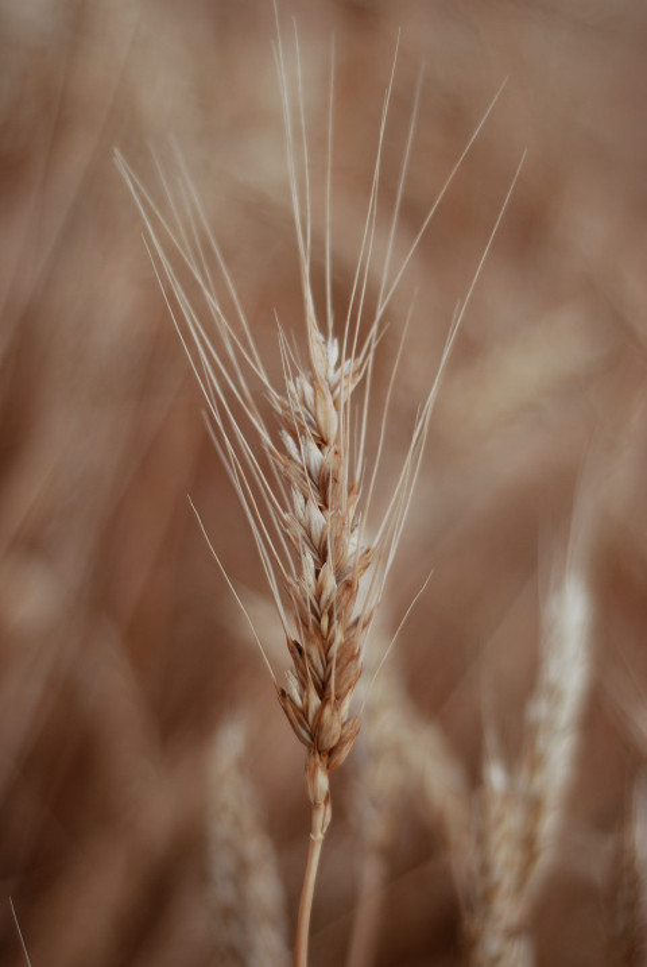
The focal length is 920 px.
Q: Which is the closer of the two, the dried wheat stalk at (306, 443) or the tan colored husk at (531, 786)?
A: the dried wheat stalk
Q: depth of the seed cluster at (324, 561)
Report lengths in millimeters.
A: roughly 157 mm
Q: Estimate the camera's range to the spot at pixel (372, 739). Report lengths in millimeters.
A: roughly 251 mm
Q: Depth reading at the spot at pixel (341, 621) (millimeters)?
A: roughly 154 mm
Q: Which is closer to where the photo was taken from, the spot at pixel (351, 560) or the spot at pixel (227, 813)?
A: the spot at pixel (351, 560)
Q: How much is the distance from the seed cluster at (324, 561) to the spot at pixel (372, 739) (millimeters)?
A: roughly 111 mm
